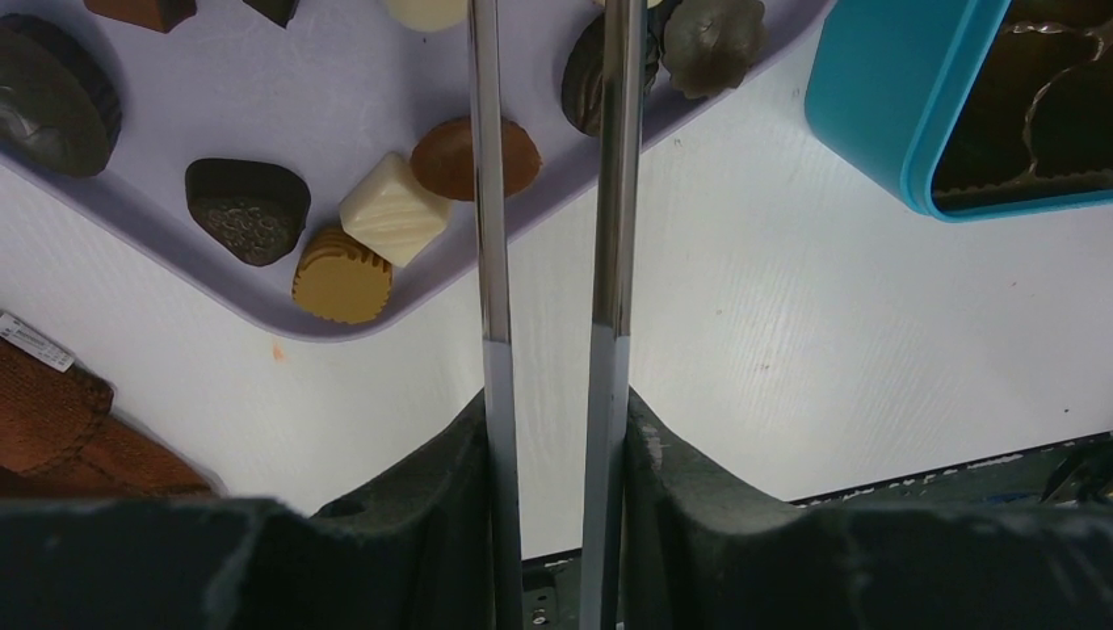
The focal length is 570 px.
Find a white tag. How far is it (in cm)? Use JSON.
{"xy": [21, 335], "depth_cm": 18.3}
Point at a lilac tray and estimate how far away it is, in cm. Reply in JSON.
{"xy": [311, 97], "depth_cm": 15.8}
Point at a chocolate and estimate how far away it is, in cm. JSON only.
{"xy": [244, 196], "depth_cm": 15.9}
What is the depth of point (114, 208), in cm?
15.9
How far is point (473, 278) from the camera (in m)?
0.212
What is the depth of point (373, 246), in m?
0.175
